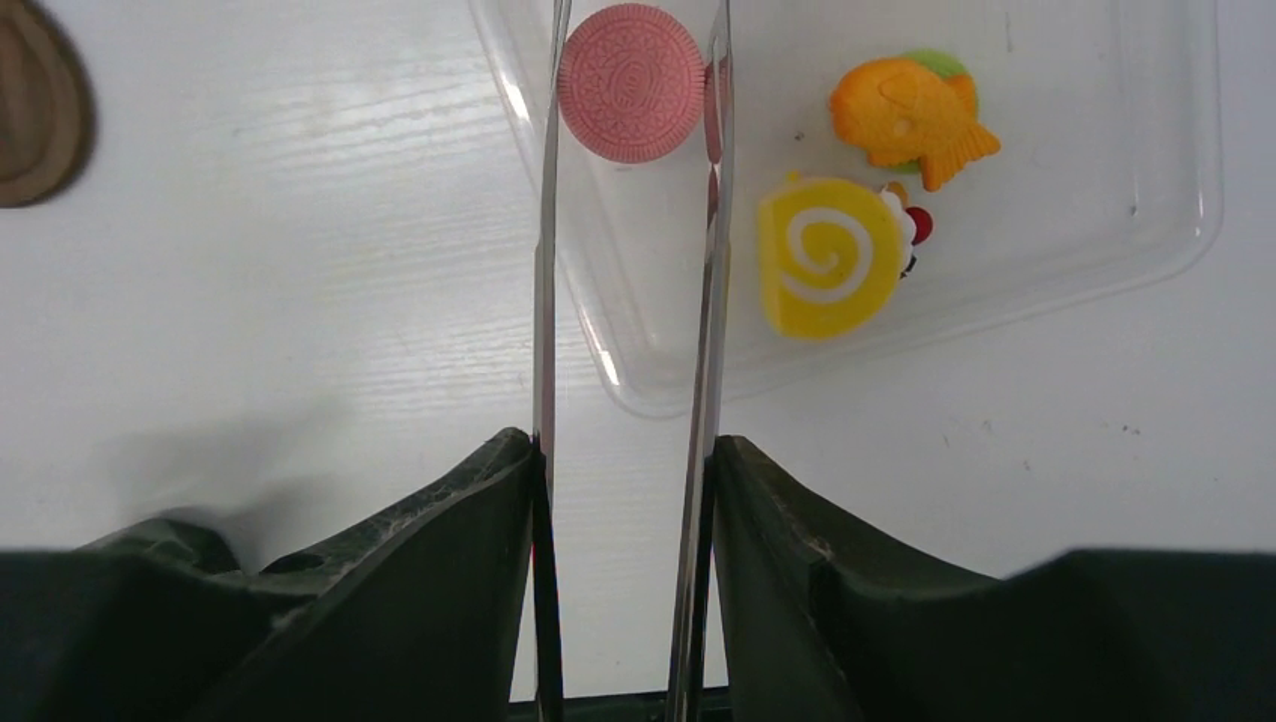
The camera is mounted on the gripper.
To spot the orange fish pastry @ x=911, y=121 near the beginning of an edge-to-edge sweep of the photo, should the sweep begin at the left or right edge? right
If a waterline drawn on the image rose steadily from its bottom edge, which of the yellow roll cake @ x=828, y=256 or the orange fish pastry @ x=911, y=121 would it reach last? the orange fish pastry
